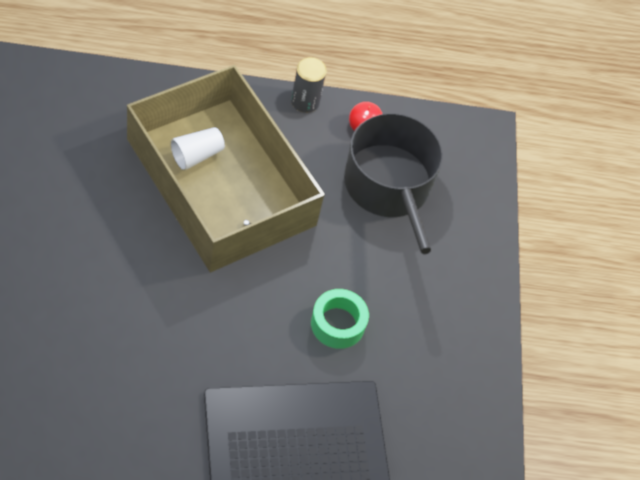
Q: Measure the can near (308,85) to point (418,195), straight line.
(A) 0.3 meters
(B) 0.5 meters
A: (A)
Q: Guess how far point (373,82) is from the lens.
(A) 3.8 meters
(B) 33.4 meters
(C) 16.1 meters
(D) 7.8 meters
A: (A)
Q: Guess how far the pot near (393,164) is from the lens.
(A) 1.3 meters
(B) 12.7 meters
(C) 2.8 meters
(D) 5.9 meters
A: (C)
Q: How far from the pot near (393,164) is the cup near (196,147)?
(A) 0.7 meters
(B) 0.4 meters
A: (B)
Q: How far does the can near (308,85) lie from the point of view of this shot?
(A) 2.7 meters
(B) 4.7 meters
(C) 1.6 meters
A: (A)
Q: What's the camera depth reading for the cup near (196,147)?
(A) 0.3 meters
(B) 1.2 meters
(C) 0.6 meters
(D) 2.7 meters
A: (D)
